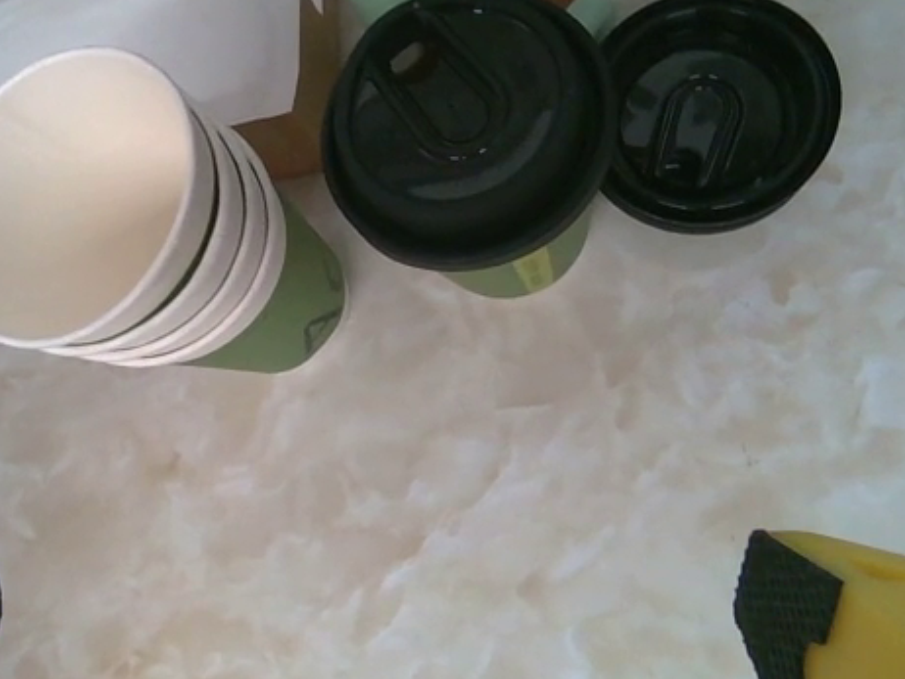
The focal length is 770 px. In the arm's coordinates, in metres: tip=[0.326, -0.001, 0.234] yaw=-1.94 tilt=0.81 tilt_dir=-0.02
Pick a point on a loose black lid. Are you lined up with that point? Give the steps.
Loose black lid: at (712, 106)
Spot straight below the gripper: (564, 529)
Error right in the picture: about 0.071 m
Error up in the picture: about 0.155 m
Picture right, in the arm's axes = (cos(yaw), sin(yaw)) = (cos(-1.94), sin(-1.94)) = (-0.361, -0.933)
Picture up, in the arm's axes = (-sin(yaw), cos(yaw)) = (0.933, -0.361)
Move = error right * picture right + error up * picture up = 0.071 * (-0.361, -0.933) + 0.155 * (0.933, -0.361) = (0.119, -0.122) m
New position = tip + move = (0.326, -0.001) + (0.119, -0.122) = (0.445, -0.123) m
Length of the move = sqrt(0.119^2 + (-0.122)^2) = 0.170 m
Lined up (within 0.02 m)? 0.170 >= 0.02, so no
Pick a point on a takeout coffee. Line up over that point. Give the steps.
Takeout coffee: at (467, 128)
Spot straight below the gripper: (564, 529)
Error right in the picture: about -0.005 m
Error up in the picture: about 0.111 m
Picture right, in the arm's axes = (cos(yaw), sin(yaw)) = (cos(-1.94), sin(-1.94)) = (-0.361, -0.933)
Picture up, in the arm's axes = (-sin(yaw), cos(yaw)) = (0.933, -0.361)
Move = error right * picture right + error up * picture up = -0.005 * (-0.361, -0.933) + 0.111 * (0.933, -0.361) = (0.105, -0.035) m
New position = tip + move = (0.326, -0.001) + (0.105, -0.035) = (0.431, -0.036) m
Length of the move = sqrt(0.105^2 + (-0.035)^2) = 0.111 m
Lined up before moving (within 0.02 m)? 0.111 >= 0.02, so no
